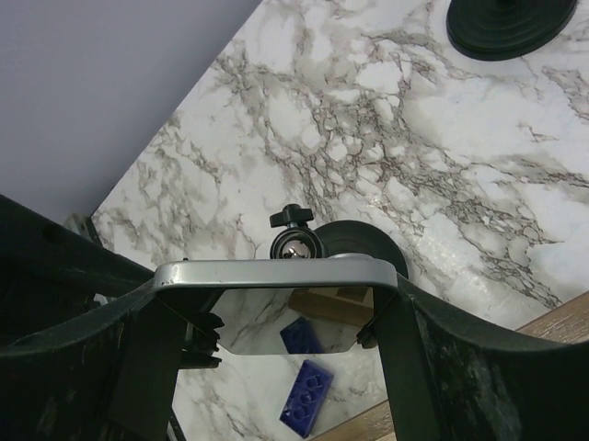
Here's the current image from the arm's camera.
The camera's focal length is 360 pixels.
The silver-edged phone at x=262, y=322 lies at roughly 13.3 cm from the camera.
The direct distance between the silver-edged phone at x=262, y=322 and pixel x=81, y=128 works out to 56.5 cm.
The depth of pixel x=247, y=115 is 50.0 cm.
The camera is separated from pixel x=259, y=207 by 44.8 cm.
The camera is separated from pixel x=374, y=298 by 11.0 cm.
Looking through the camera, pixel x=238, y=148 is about 49.2 cm away.
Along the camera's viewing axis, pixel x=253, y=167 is 46.9 cm out.
